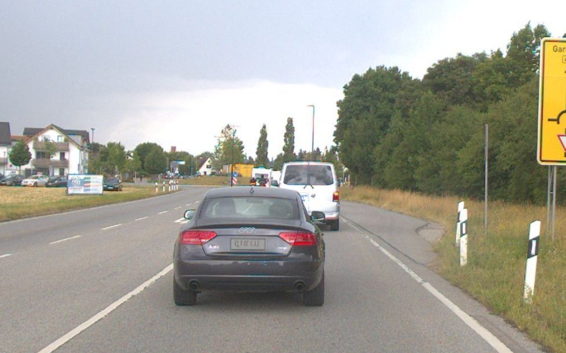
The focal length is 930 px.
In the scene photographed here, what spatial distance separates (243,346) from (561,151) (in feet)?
50.1

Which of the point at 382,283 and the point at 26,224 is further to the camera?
the point at 26,224

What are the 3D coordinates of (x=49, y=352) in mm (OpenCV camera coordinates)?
(-2057, 1481, 8356)

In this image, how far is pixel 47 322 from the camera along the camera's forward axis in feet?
32.8

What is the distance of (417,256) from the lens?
18.8m

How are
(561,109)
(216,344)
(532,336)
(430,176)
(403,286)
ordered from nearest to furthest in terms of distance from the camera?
(216,344)
(532,336)
(403,286)
(561,109)
(430,176)

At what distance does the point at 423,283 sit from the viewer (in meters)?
13.8

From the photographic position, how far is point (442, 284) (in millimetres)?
13875

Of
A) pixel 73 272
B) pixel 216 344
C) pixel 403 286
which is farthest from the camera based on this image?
pixel 73 272

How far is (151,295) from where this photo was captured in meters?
12.2

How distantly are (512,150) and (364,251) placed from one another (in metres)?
26.9

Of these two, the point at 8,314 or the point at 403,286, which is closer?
the point at 8,314

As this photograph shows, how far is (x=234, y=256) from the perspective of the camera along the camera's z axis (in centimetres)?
1032

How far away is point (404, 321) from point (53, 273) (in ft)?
23.1

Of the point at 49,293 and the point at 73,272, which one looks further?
the point at 73,272

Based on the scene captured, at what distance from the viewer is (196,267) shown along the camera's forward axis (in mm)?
10339

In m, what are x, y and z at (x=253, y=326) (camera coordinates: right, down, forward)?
(-0.31, 1.52, 9.88)

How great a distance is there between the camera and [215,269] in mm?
10293

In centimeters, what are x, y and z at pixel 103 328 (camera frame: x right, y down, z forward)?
(-184, 149, 966)

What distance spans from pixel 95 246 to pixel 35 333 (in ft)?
37.4

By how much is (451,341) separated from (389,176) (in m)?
60.5

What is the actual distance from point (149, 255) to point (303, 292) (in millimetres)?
7967

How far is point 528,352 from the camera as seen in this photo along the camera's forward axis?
8411mm
